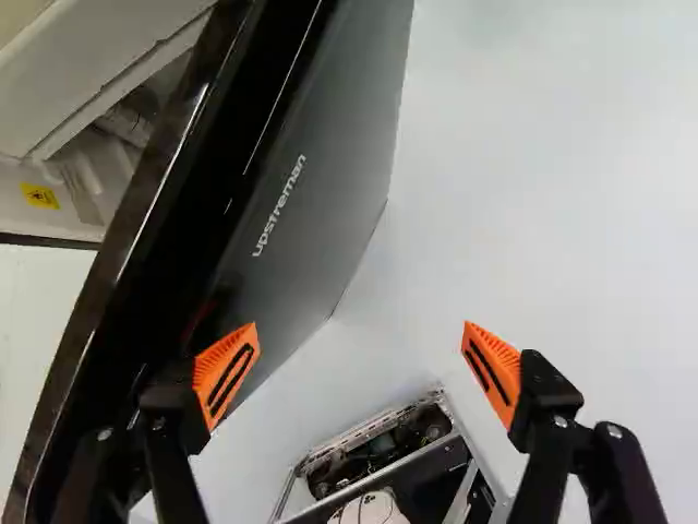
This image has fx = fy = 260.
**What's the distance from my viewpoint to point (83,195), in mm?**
324 mm

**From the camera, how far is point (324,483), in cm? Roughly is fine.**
79 cm

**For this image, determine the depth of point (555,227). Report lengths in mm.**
866 mm

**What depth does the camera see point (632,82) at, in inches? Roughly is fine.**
33 in

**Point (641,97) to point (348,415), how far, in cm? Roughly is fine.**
148 cm

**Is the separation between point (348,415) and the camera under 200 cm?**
Yep

